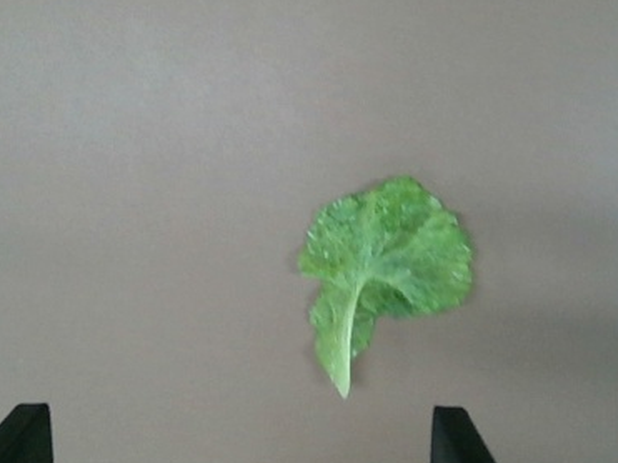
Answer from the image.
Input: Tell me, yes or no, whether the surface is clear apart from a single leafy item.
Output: Yes, just one leafy item.
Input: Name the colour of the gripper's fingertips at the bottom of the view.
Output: Black.
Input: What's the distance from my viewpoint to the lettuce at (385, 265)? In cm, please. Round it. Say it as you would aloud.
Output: fifty centimetres
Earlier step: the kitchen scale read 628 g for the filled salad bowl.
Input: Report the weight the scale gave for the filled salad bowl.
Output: The scale read 628 g for the filled salad bowl.
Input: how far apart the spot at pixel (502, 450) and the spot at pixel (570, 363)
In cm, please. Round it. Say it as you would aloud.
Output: nine centimetres
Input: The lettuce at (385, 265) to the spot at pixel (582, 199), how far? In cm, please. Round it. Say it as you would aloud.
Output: sixteen centimetres
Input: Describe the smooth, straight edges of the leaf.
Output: Its edges are actually ruffled.
